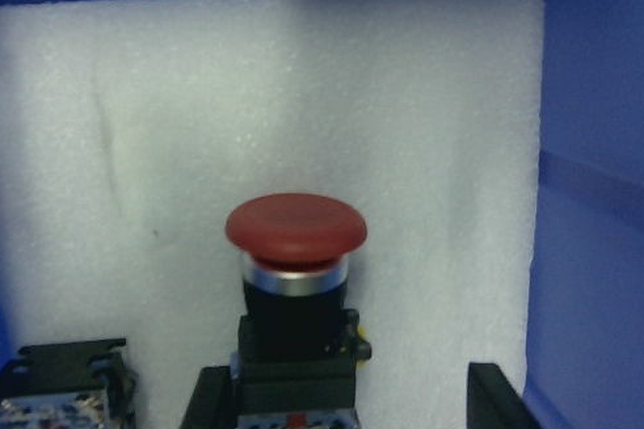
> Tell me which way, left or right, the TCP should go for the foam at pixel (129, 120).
left
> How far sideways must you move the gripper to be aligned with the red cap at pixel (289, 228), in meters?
left 0.015 m
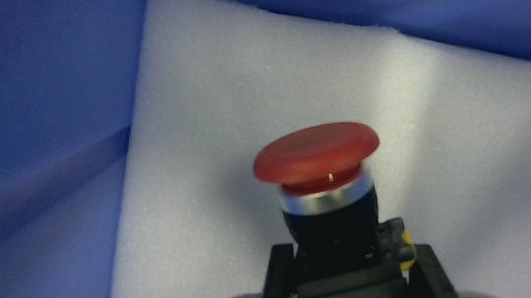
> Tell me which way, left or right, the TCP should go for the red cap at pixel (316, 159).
left
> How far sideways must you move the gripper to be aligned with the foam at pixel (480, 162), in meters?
right 0.052 m
